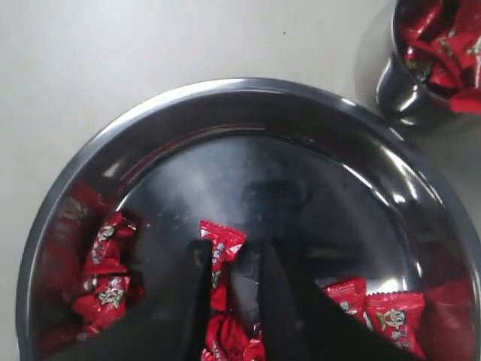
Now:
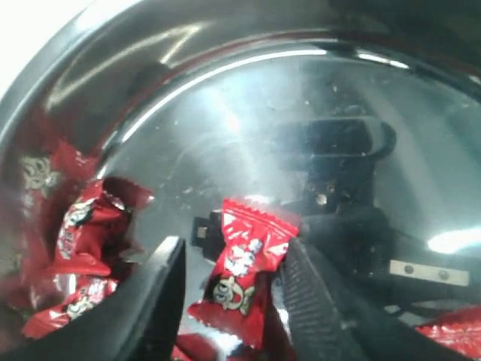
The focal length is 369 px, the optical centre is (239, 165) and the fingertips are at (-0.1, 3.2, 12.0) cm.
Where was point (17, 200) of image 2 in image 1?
[60, 228]
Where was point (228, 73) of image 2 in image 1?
[197, 146]
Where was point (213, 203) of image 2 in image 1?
[192, 224]
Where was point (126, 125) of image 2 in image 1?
[134, 178]
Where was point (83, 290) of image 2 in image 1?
[108, 284]
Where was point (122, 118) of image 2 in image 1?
[133, 174]
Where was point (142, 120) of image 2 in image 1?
[144, 175]
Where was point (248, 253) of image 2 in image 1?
[216, 251]
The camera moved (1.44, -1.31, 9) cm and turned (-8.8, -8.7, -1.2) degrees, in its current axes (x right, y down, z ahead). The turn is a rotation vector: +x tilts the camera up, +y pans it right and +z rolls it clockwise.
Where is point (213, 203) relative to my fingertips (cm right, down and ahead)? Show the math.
Match in image 1: (192, 224)
Lens distortion: small
With the camera's turn undone = (192, 224) rotated by (8.8, 8.7, 1.2) degrees = (248, 166)
Parallax in y = 166 − 203 = -37 px
Pixels from centre = 166 − 165 = 1 px
Depth = (focal length × move down − pixels from centre × move ahead) / parallax = (369 × (-1.31) − 1 × 9) / (-37) = (-483.39 − 9) / (-37) = -492.39 / (-37) = 13.3 cm
Right of the camera = (x − centre x) × depth / focal length = (213 − 239) × 13.3 / 369 = -0.9 cm
Down from the camera = (y − centre y) × depth / focal length = (203 − 165) × 13.3 / 369 = 1.4 cm
From the fingertips = (right, down, depth) − fingertips = (-0.9, 1.4, 13.3) − (-0.1, 3.2, 12.0) = (-0.8, -1.8, 1.3) cm
Would the fingertips close on that exact spot? no
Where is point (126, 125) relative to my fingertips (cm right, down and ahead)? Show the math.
Match in image 1: (134, 178)
Lens distortion: small
With the camera's turn undone = (134, 178) rotated by (8.8, 8.7, 1.2) degrees = (192, 120)
Parallax in x = 192 − 126 = 66 px
Pixels from centre = 192 − 239 = -47 px
Depth = (focal length × move right − pixels from centre × move ahead) / parallax = (369 × 1.44 − (-47) × 9) / 66 = (531.36 − (-423)) / 66 = 954.36 / 66 = 14.5 cm
Right of the camera = (x − centre x) × depth / focal length = (126 − 239) × 14.5 / 369 = -4.4 cm
Down from the camera = (y − centre y) × depth / focal length = (125 − 165) × 14.5 / 369 = -1.6 cm
From the fingertips = (right, down, depth) − fingertips = (-4.4, -1.6, 14.5) − (-0.1, 3.2, 12.0) = (-4.3, -4.8, 2.5) cm
Would the fingertips close on that exact spot? no
